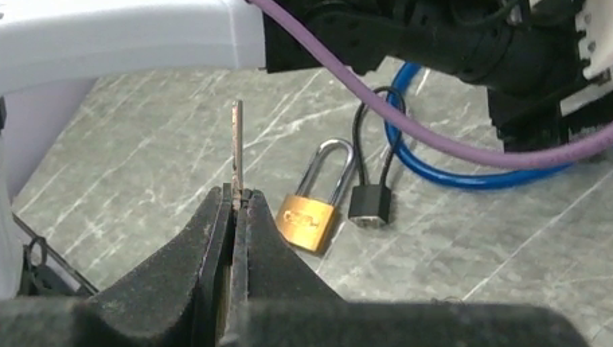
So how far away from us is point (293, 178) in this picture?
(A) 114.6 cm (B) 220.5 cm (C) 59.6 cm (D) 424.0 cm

(C)

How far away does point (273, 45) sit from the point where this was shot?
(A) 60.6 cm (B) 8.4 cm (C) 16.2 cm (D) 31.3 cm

(D)

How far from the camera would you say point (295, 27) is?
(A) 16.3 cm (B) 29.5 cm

(B)

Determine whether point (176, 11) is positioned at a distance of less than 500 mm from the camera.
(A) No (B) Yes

(B)

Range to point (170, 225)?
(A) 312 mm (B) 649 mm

(B)

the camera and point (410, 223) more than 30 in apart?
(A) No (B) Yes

(A)

